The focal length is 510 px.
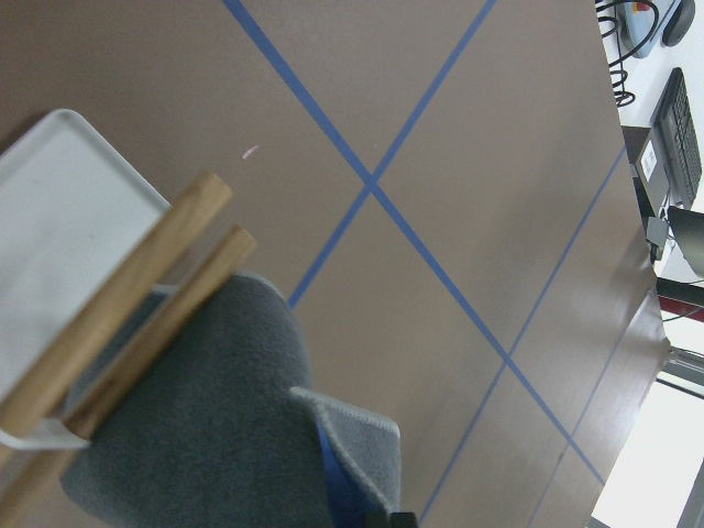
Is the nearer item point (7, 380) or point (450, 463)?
point (7, 380)

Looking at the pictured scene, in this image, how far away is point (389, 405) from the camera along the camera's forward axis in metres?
0.56

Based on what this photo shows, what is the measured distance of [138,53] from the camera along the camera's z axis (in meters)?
0.30

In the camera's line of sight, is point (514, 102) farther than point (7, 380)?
Yes

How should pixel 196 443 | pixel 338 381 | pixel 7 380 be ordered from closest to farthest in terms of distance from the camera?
pixel 196 443, pixel 7 380, pixel 338 381

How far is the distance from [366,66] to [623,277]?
769 millimetres

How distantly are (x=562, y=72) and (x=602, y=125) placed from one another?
16.0 centimetres

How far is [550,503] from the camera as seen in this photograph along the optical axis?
3.349 feet

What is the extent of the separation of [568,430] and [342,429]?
937 millimetres

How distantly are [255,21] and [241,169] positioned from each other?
0.10 m

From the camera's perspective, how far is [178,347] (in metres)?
0.20

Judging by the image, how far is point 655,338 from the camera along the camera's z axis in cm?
124.6

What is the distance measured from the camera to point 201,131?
33.5 cm

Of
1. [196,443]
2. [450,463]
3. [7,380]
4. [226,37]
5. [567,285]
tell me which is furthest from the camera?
[567,285]

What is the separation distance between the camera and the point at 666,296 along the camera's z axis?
3.776ft

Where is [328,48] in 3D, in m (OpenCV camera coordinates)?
(-0.018, -0.165, 0.386)

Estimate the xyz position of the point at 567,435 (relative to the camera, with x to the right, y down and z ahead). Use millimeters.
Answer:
(413, 324, 985)

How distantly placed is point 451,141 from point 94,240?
347 millimetres

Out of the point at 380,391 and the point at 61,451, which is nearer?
the point at 61,451

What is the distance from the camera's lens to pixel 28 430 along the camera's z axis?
0.17 m

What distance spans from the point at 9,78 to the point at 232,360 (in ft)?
0.64

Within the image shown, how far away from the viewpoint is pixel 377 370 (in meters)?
0.53

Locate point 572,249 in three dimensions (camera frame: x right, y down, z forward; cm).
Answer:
(33.5, -2.7, 78.0)
